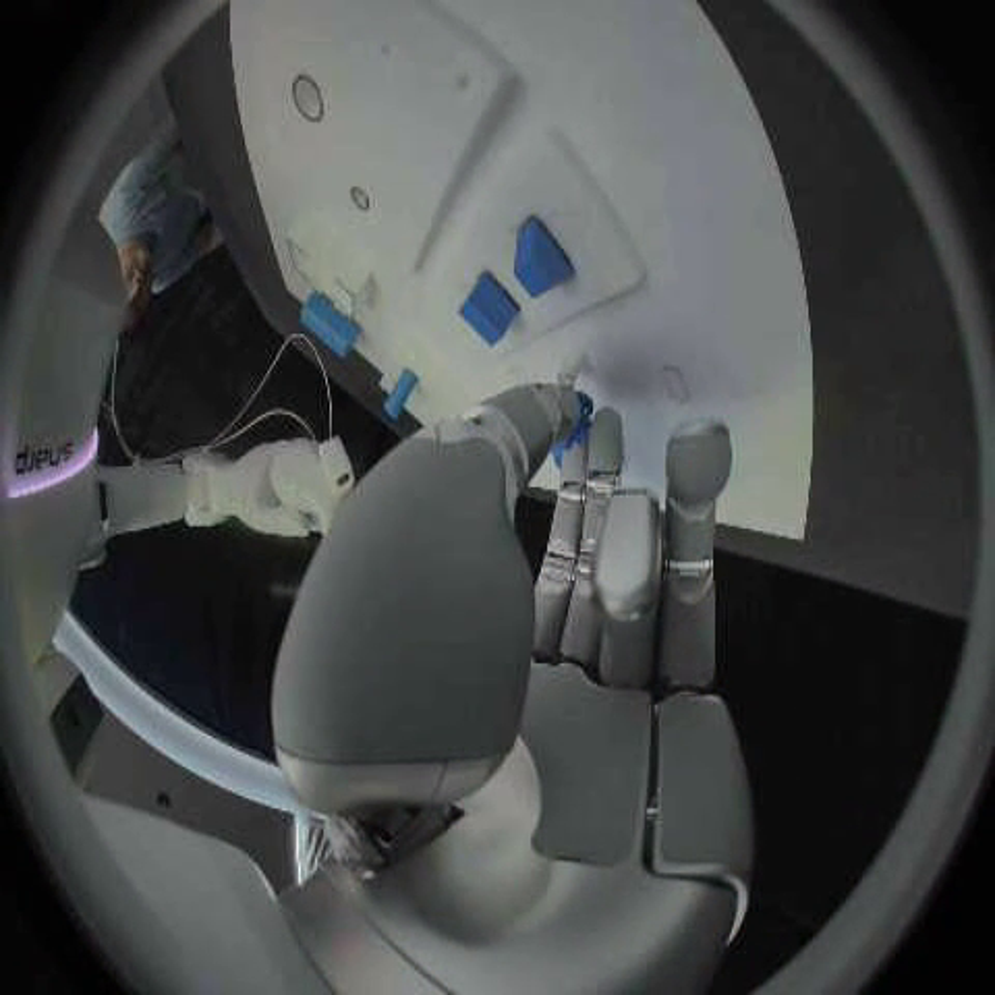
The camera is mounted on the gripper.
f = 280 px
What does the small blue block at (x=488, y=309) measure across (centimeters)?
It's about 2.1 cm across.
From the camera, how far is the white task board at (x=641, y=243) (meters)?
Around 0.073 m.
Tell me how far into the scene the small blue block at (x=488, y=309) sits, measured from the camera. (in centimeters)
About 11.4 cm.
